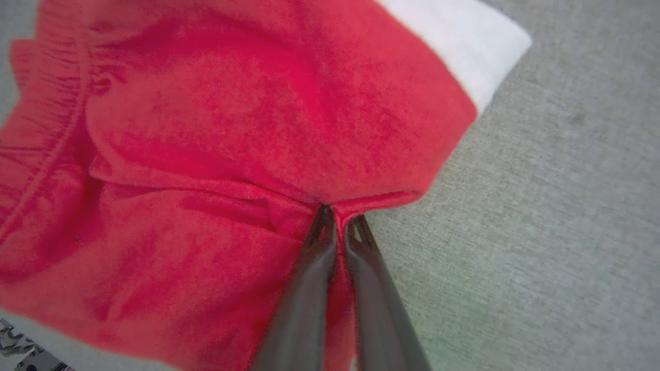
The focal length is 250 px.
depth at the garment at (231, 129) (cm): 10.1
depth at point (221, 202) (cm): 10.3
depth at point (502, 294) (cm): 9.5
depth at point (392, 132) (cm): 9.5
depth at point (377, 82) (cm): 9.6
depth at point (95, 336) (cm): 10.2
